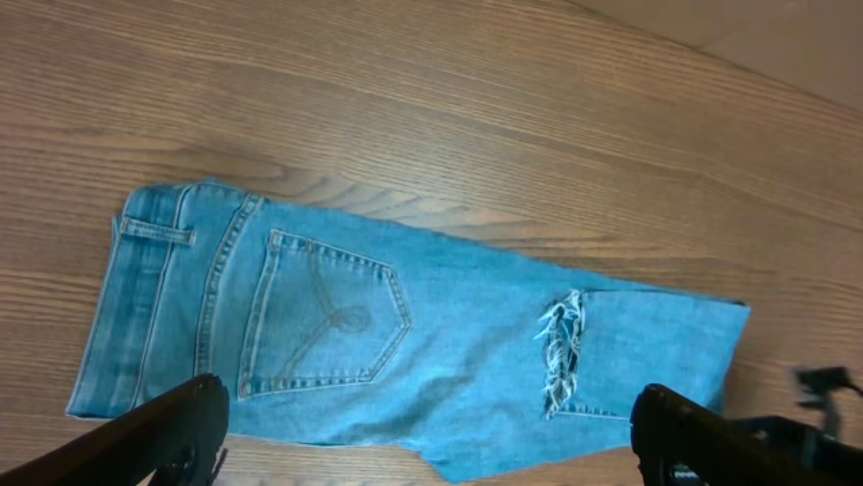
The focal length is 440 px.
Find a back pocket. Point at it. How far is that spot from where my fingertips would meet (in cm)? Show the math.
Where the fingertips would meet: at (428, 399), depth ≈ 9.5 cm
Back pocket: at (328, 326), depth ≈ 41.5 cm
Forward = object depth − fingertip depth = 41.5 − 9.5 = 32.0 cm
Right of the fingertips ≈ -9.8 cm
Down from the fingertips ≈ 4.4 cm
Straight-line distance = √(forward² + right² + down²) = √(32.0² + (-9.8)² + 4.4²) = 33.8 cm
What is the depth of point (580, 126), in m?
0.503
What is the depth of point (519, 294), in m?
0.473
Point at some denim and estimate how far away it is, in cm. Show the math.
Location: (384, 332)
Opposite edges: (388, 443), (436, 234)
Apparent span = √((436 − 388)² + (443 − 234)²) = 214 px
Physical span ≈ 21.0 cm
Distance = focal length × physical span ÷ apparent span = 440 × 21.0 ÷ 214 = 43.2 cm
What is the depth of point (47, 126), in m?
0.354
